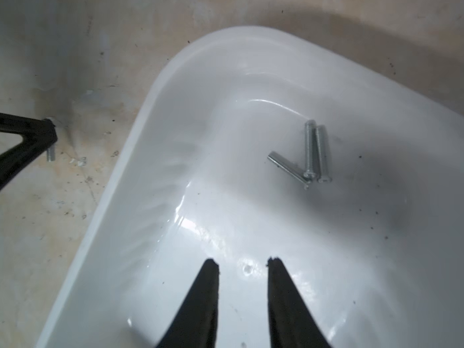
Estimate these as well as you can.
The fingertips will meet the screw located at (320, 133) after a gripper-frame move of 5.8 centimeters right, 3.0 centimeters up and 7.1 centimeters forward.
